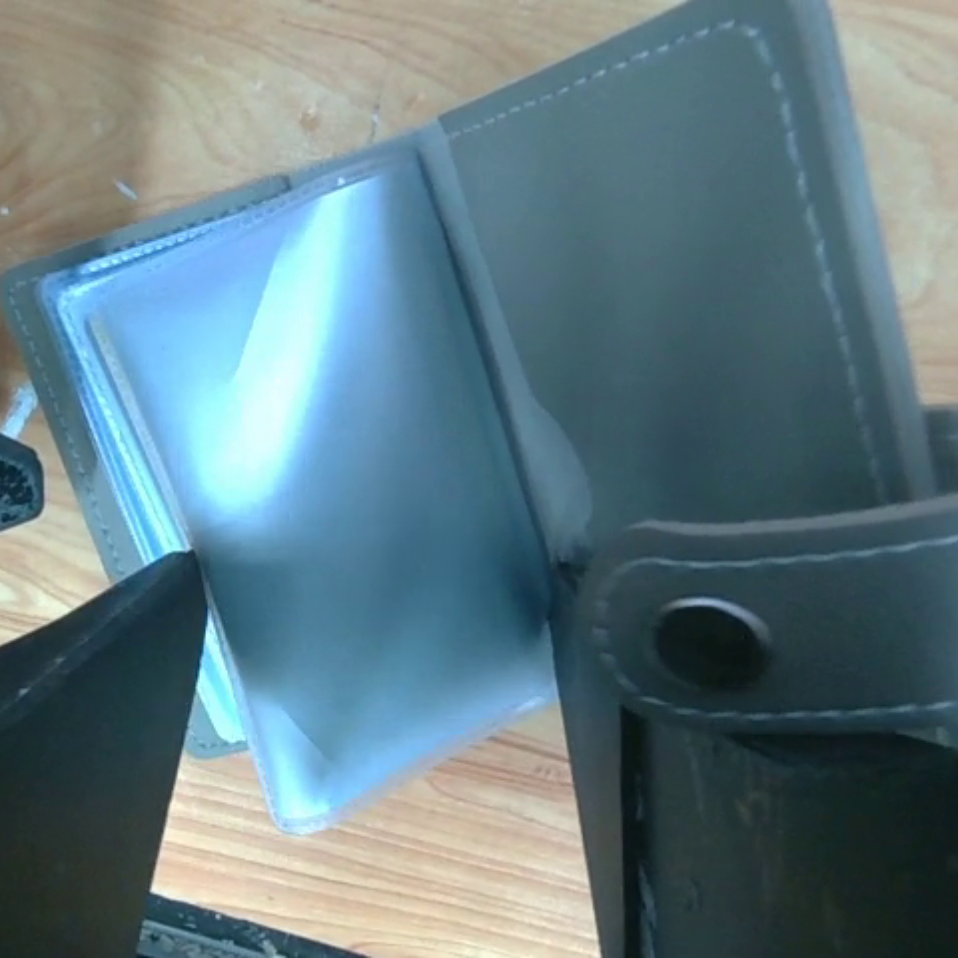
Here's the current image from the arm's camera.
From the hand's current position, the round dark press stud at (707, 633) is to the right.
